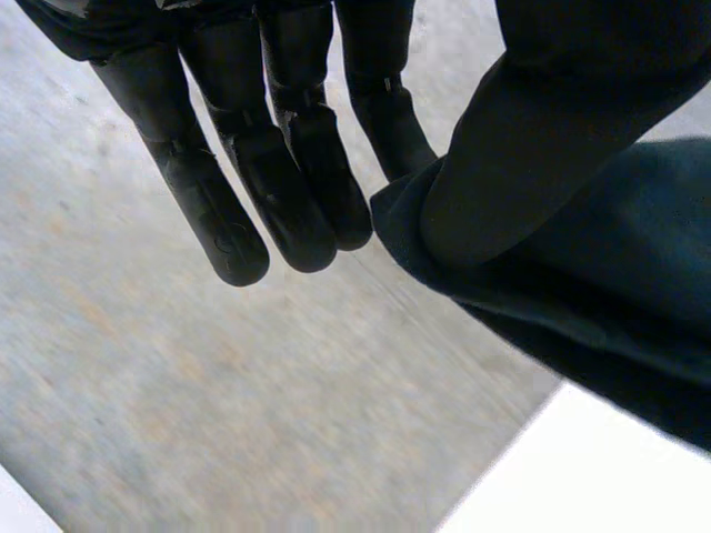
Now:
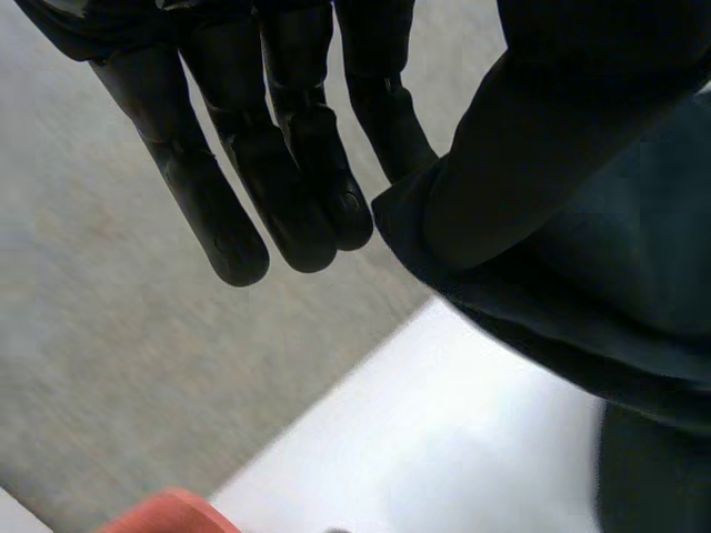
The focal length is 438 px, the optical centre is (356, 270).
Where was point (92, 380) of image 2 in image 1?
[229, 511]
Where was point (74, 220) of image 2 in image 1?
[208, 358]
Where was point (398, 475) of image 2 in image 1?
out of view
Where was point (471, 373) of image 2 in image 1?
[630, 500]
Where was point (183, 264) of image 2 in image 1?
[304, 389]
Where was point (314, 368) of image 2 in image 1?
[439, 483]
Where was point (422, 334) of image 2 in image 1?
[552, 444]
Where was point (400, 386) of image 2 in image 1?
[543, 510]
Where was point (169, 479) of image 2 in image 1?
out of view
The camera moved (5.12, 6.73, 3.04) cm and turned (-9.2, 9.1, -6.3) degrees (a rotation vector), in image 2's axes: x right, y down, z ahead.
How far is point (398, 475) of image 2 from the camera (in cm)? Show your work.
In image 1: out of view, so can't triangulate
Depth by eye ≈ 39.9 cm
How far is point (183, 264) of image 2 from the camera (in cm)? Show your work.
In image 1: (304, 389)
Lens distortion: small
Corrected for the turn = (304, 389) rotated by (9.2, -9.1, 6.3) degrees = (225, 309)
Parallax in y = 309 - 264 = 45 px
Pixels from centre = 309 - 270 = 39 px
Depth = (focal length × move down - pixels from centre × move ahead) / parallax = (438 × 6.73 - 39 × 3.04) / 45 = (2947.74 - 118.56) / 45 = 2829.18 / 45 = 62.9 cm
